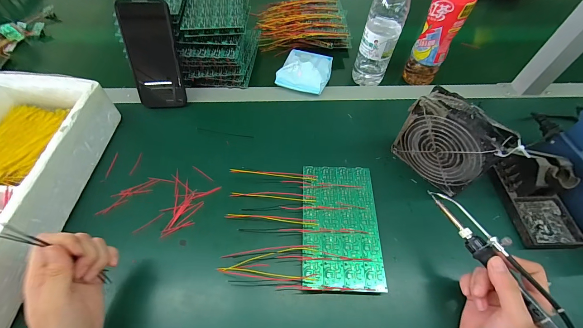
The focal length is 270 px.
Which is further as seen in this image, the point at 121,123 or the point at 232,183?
the point at 121,123

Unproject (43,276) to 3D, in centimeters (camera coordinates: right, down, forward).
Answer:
(-22.3, 10.1, 23.8)

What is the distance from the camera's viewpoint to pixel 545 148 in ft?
1.354

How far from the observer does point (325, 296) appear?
0.326 metres

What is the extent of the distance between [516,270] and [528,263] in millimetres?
31

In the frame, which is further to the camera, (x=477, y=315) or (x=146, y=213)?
(x=146, y=213)

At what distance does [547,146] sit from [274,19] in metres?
0.586

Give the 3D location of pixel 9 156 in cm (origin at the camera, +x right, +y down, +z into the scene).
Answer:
(-39.2, -1.1, 36.9)

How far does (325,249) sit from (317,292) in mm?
52

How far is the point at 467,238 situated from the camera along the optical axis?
0.301m

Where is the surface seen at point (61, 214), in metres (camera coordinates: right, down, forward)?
(-0.311, 0.069, 0.358)

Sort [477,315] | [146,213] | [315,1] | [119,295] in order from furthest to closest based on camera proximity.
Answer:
[315,1] → [146,213] → [119,295] → [477,315]

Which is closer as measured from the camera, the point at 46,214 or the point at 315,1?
the point at 46,214

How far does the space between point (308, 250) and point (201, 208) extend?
0.167 m

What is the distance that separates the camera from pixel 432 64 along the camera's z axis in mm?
504

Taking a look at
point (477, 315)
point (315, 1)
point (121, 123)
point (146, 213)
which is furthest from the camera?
point (315, 1)

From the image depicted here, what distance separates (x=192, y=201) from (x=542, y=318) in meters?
0.416

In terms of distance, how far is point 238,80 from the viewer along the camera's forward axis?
1.691ft

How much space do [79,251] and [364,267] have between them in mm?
309

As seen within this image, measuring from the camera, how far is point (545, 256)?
365mm

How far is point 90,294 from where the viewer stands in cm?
27.1

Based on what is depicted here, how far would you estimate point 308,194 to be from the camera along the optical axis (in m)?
0.387

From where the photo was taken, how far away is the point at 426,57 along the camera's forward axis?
0.500 meters
